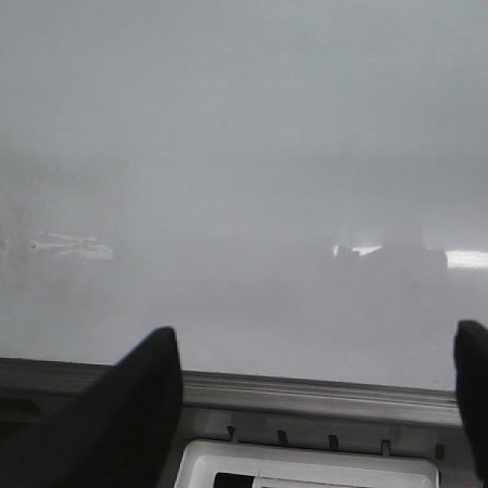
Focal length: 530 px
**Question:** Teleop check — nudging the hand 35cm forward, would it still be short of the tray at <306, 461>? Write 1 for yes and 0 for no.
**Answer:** 0

